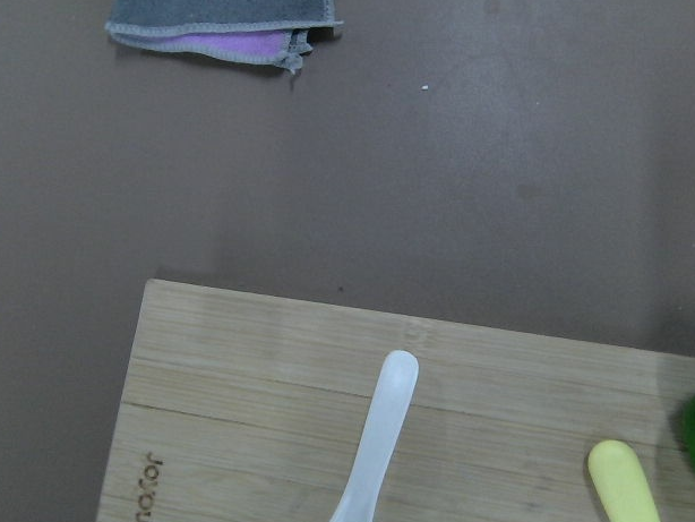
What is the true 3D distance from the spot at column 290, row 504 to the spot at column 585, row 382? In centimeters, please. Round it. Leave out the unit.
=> 15
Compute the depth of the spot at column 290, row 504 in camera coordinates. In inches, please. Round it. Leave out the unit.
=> 10
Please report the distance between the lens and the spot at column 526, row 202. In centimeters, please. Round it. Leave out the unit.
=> 28
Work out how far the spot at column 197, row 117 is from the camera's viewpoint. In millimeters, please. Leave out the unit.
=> 305
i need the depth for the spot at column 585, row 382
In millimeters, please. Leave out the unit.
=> 247
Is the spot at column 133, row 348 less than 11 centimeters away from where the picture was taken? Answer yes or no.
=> No
